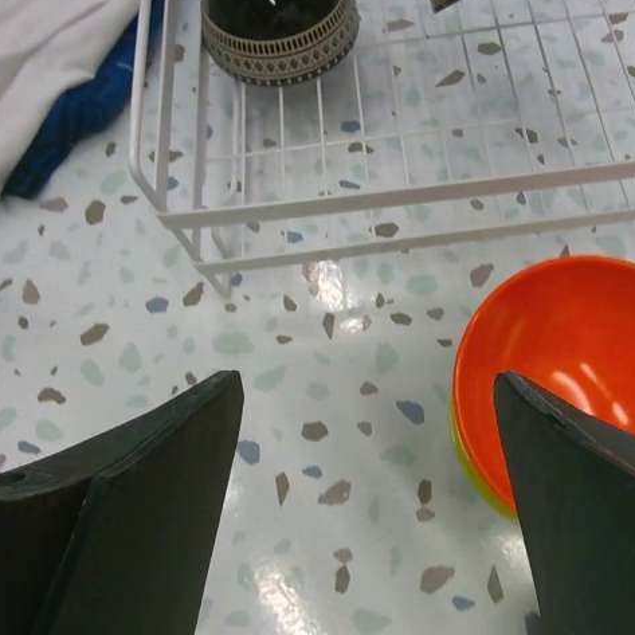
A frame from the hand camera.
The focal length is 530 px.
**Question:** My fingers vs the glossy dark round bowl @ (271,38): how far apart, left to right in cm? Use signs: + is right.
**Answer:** -6.2

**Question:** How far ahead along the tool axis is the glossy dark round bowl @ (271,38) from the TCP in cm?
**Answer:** 27.2

